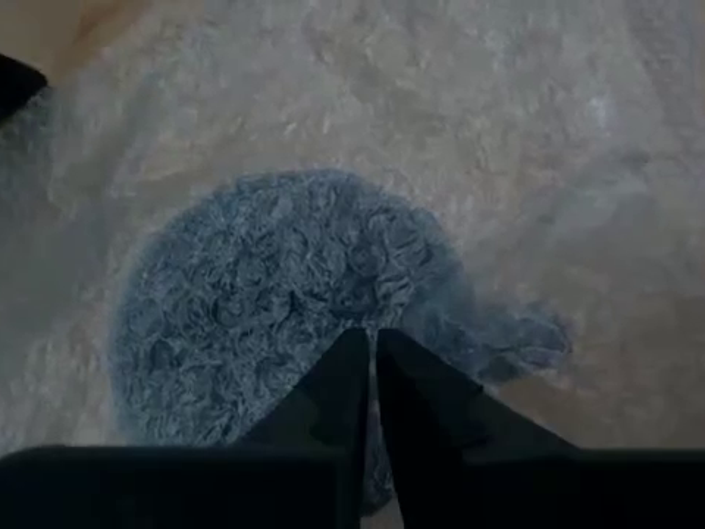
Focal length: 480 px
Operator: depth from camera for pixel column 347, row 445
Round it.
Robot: 6 cm
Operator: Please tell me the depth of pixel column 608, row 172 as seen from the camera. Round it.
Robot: 25 cm
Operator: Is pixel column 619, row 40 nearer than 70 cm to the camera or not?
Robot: yes
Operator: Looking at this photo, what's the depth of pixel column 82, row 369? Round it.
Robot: 21 cm
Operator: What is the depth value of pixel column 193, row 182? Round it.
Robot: 26 cm
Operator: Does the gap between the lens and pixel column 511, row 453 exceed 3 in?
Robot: no
